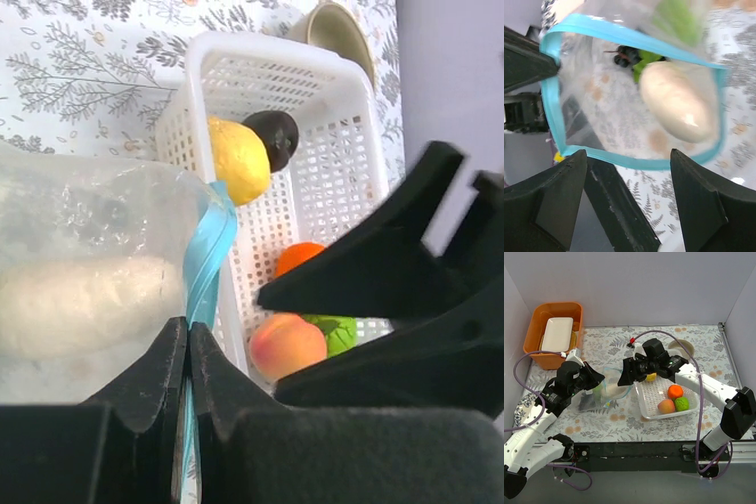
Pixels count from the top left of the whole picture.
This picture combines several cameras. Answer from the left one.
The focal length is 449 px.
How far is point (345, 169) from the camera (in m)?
0.499
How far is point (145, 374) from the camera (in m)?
0.096
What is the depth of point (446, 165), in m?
0.206
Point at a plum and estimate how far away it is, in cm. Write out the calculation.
Position in the image: (274, 134)
Opposite edges: (261, 110), (290, 158)
Size in pixels = √((290 - 261)² + (158 - 110)²) = 56 px
Real size ≈ 5.5 cm
Depth = focal length · real size / size in pixels = 449 · 5.5 / 56 = 44.1 cm
